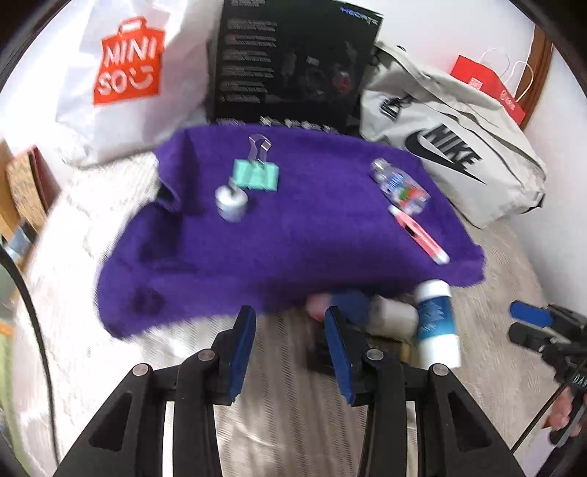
point 253,180 camera distance (cm)	21.3
point 164,176 camera distance (cm)	16.4
point 321,201 camera distance (cm)	22.5
point 137,103 camera distance (cm)	16.2
